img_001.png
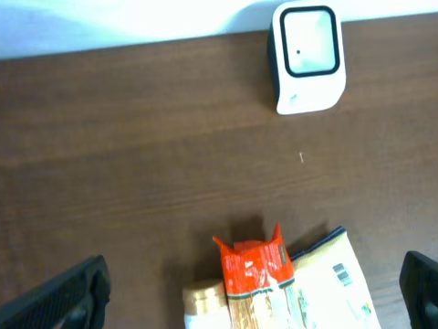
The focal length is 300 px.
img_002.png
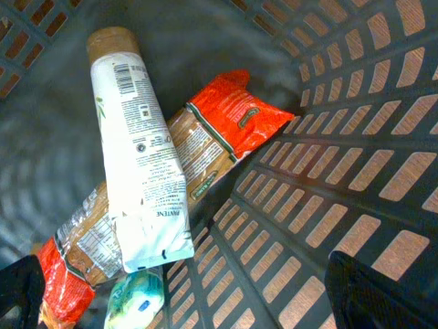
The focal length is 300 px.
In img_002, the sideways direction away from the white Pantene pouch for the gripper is right.
